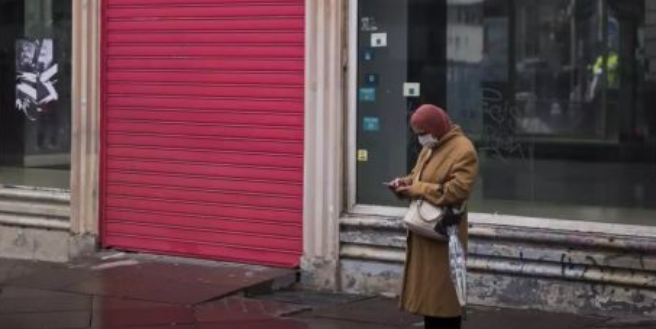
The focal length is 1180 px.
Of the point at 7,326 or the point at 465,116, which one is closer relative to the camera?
the point at 7,326

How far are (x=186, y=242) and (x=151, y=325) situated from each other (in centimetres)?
246

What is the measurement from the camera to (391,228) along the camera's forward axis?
31.8 feet

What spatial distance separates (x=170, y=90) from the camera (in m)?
11.0

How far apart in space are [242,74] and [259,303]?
7.33ft

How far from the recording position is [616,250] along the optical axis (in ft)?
28.3

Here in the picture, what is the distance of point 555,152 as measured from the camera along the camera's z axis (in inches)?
430

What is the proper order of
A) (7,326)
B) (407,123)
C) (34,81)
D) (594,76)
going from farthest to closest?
1. (594,76)
2. (34,81)
3. (407,123)
4. (7,326)

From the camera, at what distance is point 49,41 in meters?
12.0

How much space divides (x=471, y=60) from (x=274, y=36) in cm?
249

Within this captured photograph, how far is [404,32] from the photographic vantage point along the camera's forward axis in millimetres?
10165

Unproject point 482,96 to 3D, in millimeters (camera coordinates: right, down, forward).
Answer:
(1372, -603, 10390)

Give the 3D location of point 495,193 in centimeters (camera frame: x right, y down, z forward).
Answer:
(140, 24, 976)

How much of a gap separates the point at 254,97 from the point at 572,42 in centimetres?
602

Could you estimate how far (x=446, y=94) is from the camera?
10.2 m

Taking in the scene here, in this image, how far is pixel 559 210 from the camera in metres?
9.42

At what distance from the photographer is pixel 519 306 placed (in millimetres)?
9051

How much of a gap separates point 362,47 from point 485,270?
2.24 metres

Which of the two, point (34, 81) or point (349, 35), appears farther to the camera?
point (34, 81)

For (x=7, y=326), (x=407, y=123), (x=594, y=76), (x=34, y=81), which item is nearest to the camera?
(x=7, y=326)

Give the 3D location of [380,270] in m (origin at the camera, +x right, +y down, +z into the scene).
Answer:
(0.43, 0.87, 9.72)

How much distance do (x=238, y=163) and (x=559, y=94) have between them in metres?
5.12

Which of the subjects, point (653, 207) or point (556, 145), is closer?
point (653, 207)
